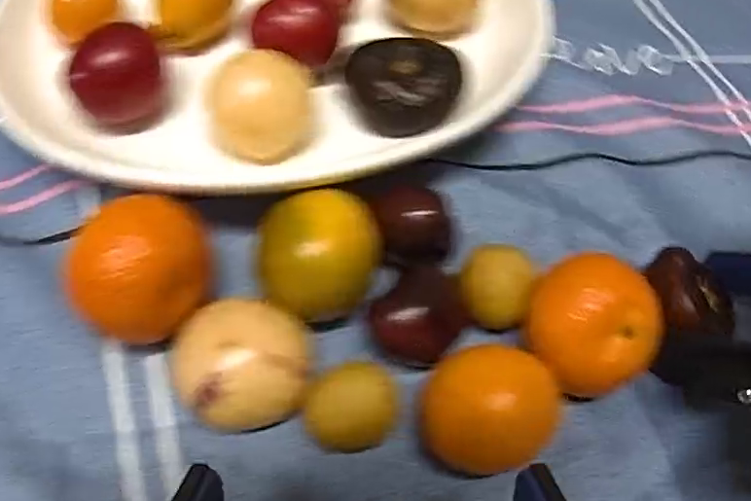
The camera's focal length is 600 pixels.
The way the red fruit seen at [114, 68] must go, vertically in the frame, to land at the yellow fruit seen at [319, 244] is down.
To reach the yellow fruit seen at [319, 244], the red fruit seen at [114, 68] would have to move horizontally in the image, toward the right.
